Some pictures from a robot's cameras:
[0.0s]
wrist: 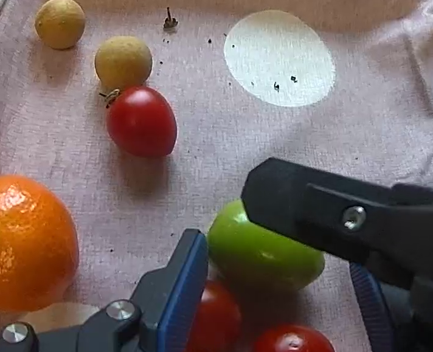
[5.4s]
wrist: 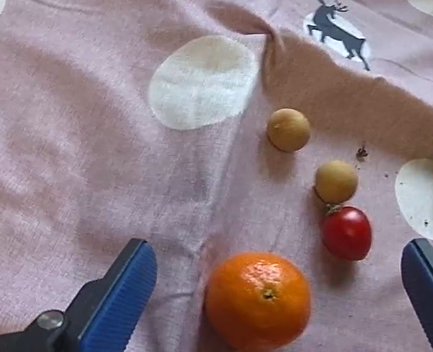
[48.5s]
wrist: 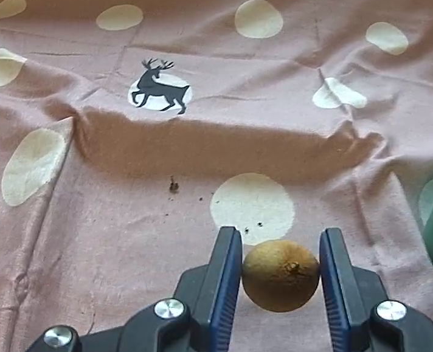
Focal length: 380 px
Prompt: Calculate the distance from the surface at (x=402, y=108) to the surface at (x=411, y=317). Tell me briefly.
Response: About 16 inches, straight-line.

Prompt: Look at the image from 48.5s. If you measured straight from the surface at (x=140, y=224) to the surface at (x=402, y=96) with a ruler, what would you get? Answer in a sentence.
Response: The distance is about 14 inches.

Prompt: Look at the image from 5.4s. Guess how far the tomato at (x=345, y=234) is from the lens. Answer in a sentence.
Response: I'd estimate 7 inches.

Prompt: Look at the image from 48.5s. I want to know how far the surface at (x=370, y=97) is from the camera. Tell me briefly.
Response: Roughly 16 inches.

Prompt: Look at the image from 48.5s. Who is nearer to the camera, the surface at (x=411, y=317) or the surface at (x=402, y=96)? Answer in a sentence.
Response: The surface at (x=411, y=317) is nearer the lens.

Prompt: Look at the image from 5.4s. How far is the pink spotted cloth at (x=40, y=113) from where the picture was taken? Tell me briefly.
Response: Looks like 8 inches.

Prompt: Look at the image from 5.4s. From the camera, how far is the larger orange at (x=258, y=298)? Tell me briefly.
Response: About 5 inches from the camera.

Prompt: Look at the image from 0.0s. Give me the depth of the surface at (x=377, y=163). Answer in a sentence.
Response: It's 7 inches away.

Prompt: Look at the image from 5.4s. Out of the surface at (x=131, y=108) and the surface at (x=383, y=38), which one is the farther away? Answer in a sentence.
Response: My answer is the surface at (x=383, y=38).

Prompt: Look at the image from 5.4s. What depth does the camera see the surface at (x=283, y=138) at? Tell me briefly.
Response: Depth: 9 inches.

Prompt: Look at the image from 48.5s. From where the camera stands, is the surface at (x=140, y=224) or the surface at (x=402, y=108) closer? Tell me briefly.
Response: The surface at (x=140, y=224), by the look of it.

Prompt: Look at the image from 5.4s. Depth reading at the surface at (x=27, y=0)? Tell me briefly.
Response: Maybe 9 inches.

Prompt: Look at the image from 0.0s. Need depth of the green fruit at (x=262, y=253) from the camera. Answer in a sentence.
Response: It's about 5 inches away.

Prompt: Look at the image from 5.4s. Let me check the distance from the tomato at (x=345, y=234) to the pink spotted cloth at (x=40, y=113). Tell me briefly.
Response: About 7 inches.

